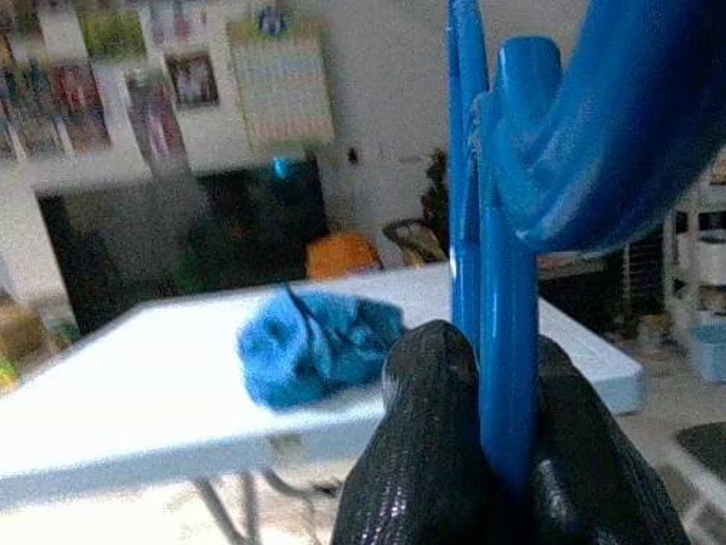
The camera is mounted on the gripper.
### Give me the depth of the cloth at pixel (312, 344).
around 636 millimeters

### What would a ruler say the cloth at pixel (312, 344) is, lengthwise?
around 217 millimeters

